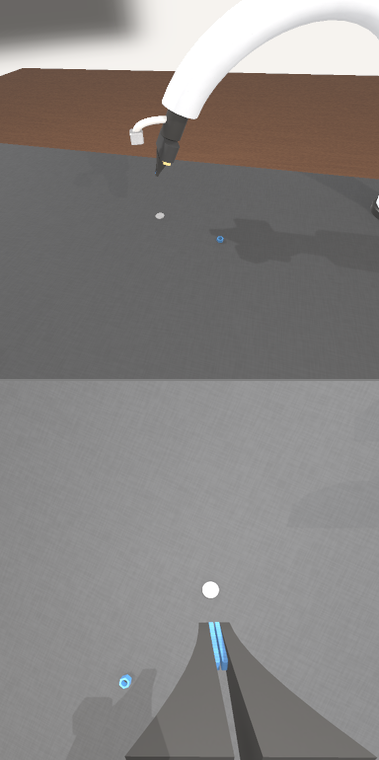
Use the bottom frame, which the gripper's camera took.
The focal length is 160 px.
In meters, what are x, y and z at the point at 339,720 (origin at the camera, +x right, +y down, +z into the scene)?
(0.181, 0.181, 0.189)

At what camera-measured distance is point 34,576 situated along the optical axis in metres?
0.216

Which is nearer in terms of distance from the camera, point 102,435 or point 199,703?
point 199,703

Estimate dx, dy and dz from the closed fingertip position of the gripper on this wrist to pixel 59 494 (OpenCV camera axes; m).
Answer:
(-0.190, -0.132, 0.134)

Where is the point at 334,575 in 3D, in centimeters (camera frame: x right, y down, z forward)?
(17.6, 0.6, 19.0)

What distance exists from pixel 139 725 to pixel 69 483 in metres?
0.336

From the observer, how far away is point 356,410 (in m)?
0.189

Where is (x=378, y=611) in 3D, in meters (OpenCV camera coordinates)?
(0.225, 0.049, 0.186)

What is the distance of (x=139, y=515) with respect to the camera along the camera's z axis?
207 mm

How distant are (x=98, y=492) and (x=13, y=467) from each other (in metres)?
0.130

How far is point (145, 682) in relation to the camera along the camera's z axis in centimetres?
20.5

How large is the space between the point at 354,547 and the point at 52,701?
437 mm

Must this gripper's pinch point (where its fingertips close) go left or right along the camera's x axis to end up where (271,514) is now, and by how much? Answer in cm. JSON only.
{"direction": "right", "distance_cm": 8.9}

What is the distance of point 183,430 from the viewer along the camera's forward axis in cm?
20.3

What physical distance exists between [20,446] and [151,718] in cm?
41.1

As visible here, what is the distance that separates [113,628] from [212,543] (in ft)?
0.564

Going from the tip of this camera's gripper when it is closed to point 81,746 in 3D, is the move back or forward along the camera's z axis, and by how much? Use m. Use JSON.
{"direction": "forward", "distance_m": 0.131}

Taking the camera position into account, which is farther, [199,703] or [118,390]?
[118,390]

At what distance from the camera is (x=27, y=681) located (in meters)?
0.217

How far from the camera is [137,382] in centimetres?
20.7

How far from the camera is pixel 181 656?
20.2cm

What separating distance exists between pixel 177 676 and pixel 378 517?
0.313m

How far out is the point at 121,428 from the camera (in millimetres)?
208

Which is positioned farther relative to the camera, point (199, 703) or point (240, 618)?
point (240, 618)

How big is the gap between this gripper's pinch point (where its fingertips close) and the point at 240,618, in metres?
0.132
